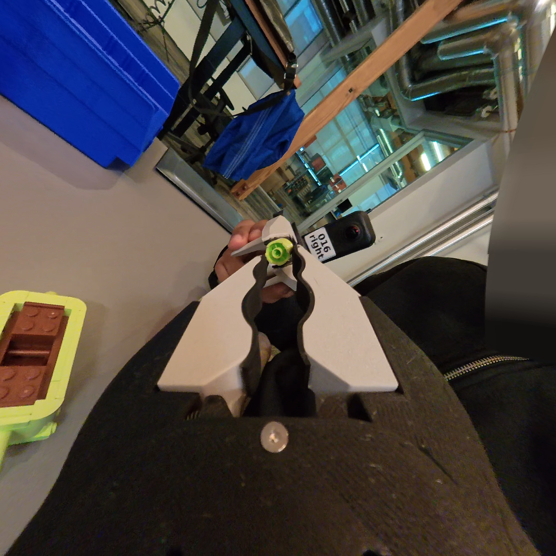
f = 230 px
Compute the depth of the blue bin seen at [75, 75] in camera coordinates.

21.9 cm, roughly.

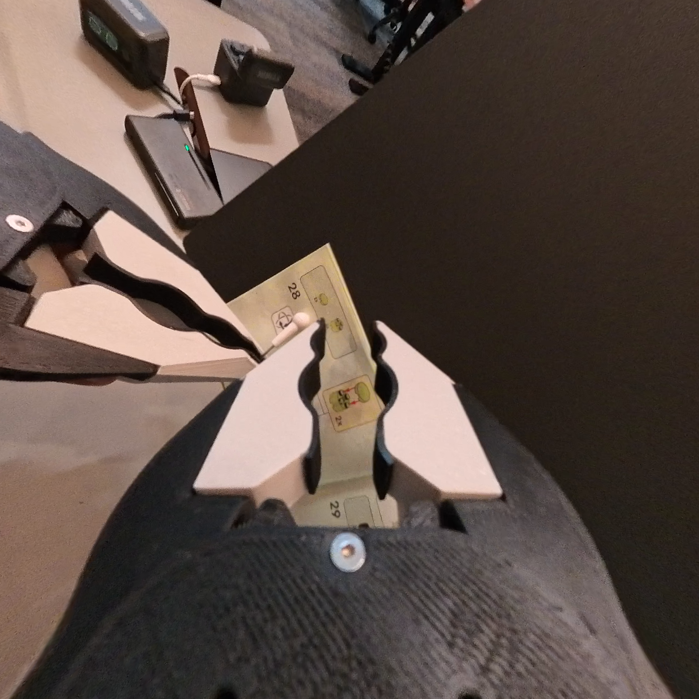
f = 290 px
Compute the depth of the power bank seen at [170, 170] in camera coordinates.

33.9 cm, roughly.

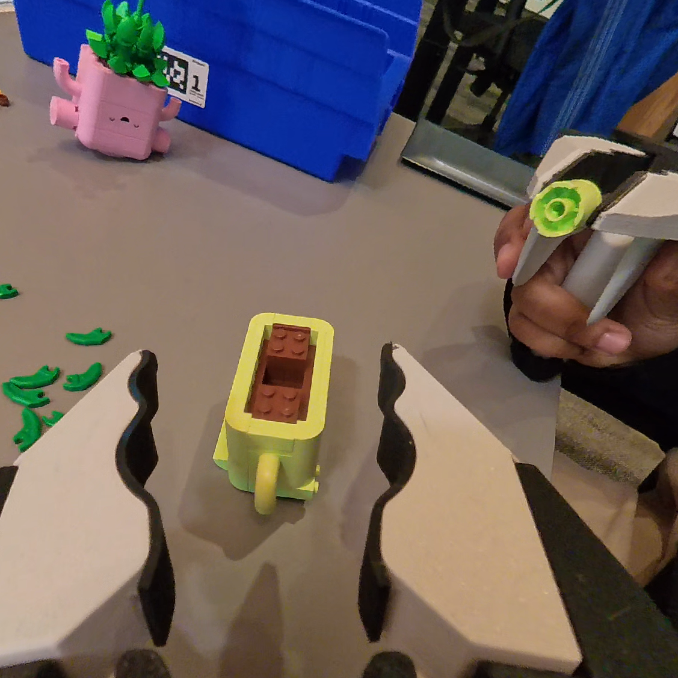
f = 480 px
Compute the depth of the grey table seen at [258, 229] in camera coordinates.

32.5 cm, roughly.

